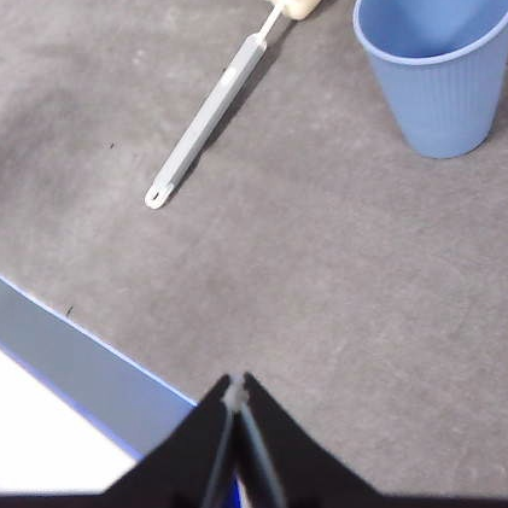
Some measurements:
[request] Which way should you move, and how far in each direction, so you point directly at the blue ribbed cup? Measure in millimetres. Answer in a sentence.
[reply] The in-plane displacement between the gripper axis and the blue ribbed cup amounts to 100 millimetres right and 77 millimetres up.
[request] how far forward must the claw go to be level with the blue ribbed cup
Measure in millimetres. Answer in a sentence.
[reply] The approach depth from the fingertips to the blue ribbed cup is about 173 millimetres.
